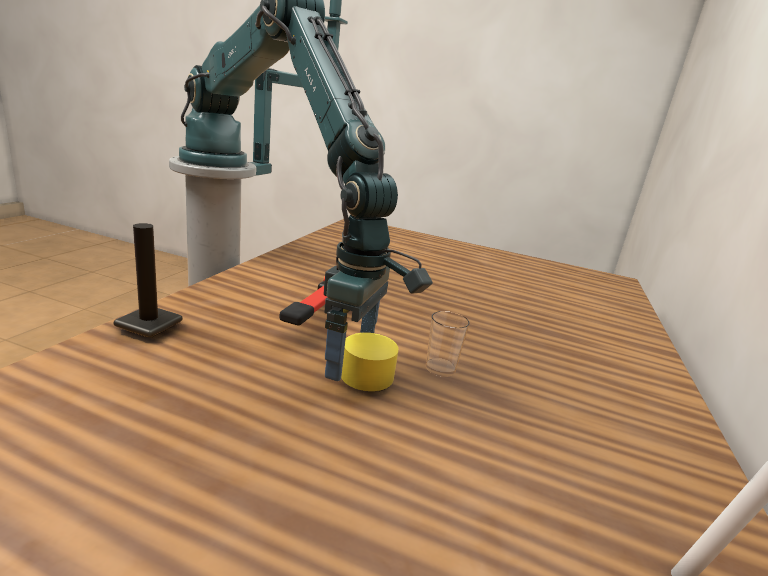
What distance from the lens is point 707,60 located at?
154.2 cm

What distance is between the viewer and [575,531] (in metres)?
0.46

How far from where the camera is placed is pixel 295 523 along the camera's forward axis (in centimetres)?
42.3

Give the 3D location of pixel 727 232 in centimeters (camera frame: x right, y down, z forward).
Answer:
(78.0, -12.6, 105.5)

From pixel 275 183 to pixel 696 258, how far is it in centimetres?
206.5

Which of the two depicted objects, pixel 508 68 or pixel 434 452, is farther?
pixel 508 68

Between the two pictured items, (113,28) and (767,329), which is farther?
(113,28)

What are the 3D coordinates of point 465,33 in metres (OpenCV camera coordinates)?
(0.363, -1.133, 2.068)

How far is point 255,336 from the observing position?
0.73 metres

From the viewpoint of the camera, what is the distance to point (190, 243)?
1032mm

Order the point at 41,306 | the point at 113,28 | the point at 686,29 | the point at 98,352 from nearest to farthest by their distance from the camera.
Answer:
the point at 98,352, the point at 686,29, the point at 41,306, the point at 113,28

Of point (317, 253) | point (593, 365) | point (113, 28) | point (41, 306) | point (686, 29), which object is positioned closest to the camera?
point (593, 365)

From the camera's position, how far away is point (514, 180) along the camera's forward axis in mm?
2193

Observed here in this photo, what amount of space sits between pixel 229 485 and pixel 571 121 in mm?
2078

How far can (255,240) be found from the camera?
109.25 inches

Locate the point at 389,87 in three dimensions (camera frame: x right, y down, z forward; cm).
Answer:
(2.7, -97.0, 224.7)

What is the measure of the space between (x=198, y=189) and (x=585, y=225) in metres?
1.77

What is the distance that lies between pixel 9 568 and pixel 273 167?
2423mm

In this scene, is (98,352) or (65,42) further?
(65,42)

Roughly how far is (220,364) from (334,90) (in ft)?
1.29

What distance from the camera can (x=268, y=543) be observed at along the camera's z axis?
0.40 meters

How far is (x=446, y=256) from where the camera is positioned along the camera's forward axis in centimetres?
126.7

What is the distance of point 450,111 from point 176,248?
192.4 centimetres
